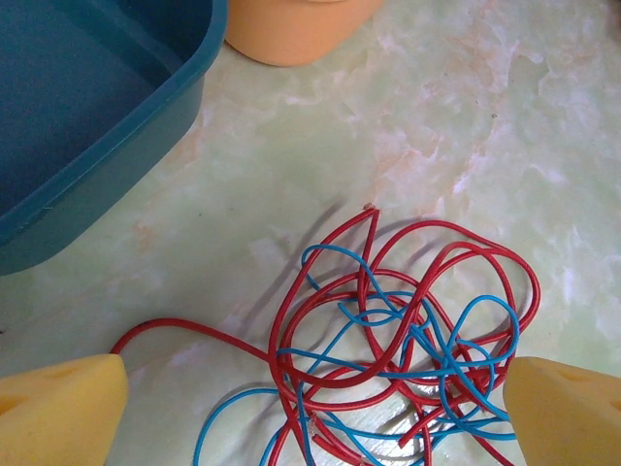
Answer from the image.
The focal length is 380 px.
straight-line distance the orange bin at pixel 291,30 to the worktop at pixel 485,117: 14.3 cm.
z offset the worktop at pixel 485,117 from the teal bin at pixel 87,117: 7.0 cm.
the orange bin at pixel 291,30 depth estimate: 17.9 cm.
the spot at pixel 111,366 depth (from camera): 8.7 cm.
distance from camera to the spot at pixel 366,300: 19.3 cm.
range to the spot at pixel 411,423: 18.2 cm.
